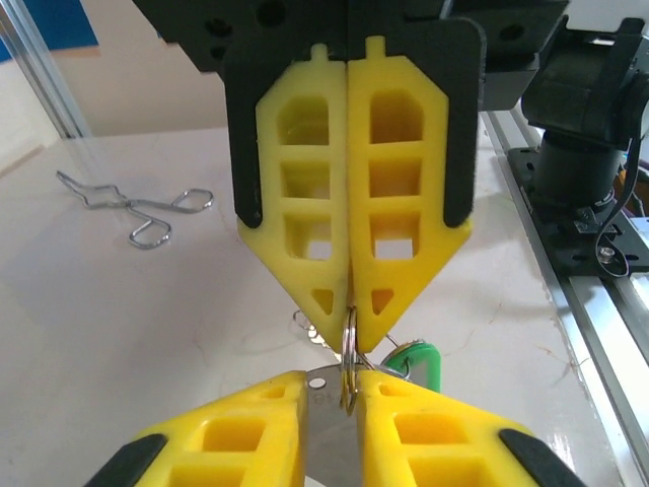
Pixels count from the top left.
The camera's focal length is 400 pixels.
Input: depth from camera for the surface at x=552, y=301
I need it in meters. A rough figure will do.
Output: 0.29 m.
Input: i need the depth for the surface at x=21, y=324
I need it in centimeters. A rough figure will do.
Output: 34 cm.
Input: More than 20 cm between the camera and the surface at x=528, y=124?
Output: Yes.
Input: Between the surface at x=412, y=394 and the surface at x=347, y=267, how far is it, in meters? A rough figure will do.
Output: 0.03 m.
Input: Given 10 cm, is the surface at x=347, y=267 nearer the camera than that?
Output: Yes.
